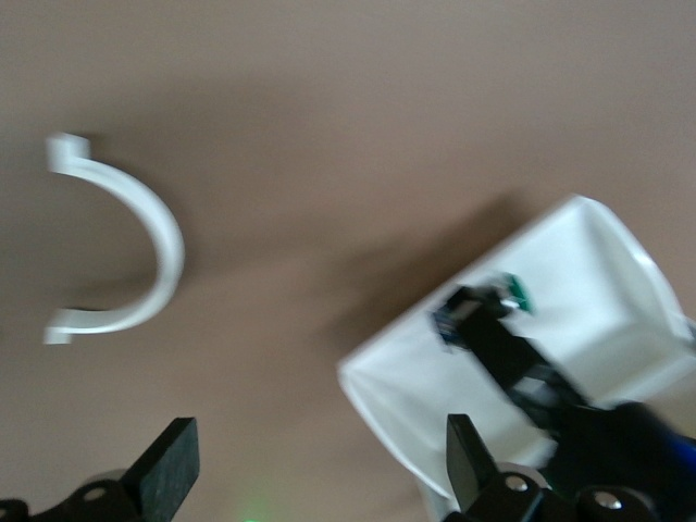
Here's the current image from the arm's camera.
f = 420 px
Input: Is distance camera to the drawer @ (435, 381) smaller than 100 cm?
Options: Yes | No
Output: Yes
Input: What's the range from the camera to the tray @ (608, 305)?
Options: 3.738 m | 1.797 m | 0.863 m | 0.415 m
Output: 0.415 m
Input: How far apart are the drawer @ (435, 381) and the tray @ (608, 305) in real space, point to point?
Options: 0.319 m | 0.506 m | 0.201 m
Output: 0.201 m
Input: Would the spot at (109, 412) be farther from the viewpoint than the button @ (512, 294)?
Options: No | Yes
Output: Yes
